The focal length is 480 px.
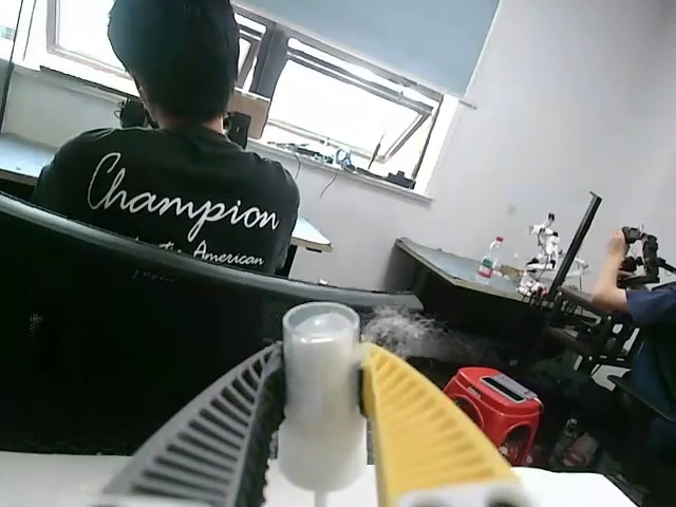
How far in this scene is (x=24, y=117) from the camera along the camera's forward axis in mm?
1912

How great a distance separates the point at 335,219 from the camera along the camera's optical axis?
7.775ft

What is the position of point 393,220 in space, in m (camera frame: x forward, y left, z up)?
(2.448, -0.277, 0.179)

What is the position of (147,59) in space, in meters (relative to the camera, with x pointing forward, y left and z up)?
(0.729, 0.293, 0.297)

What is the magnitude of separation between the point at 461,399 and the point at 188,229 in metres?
1.262

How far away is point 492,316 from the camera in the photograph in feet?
8.106

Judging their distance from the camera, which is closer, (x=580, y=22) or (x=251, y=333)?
(x=251, y=333)

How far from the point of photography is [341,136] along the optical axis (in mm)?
2282

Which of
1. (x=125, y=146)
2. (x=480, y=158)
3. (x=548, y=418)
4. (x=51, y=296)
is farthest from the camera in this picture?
(x=480, y=158)

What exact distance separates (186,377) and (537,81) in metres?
2.384

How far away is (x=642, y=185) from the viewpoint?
2740 millimetres

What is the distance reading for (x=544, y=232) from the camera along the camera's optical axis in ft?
7.643

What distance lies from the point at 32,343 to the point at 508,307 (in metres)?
2.276

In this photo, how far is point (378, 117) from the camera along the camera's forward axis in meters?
2.293

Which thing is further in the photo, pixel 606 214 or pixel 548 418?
pixel 606 214

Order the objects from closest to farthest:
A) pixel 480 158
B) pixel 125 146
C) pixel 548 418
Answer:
pixel 125 146
pixel 548 418
pixel 480 158

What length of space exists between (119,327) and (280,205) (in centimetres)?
39.1

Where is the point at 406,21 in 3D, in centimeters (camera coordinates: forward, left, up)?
(208.0, -28.9, 101.4)

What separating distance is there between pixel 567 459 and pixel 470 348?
2.405 feet

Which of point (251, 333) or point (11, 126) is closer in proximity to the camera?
point (251, 333)

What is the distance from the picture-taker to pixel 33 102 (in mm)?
1904

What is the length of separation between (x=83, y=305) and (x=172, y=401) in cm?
16.1

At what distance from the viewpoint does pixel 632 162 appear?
2678 mm
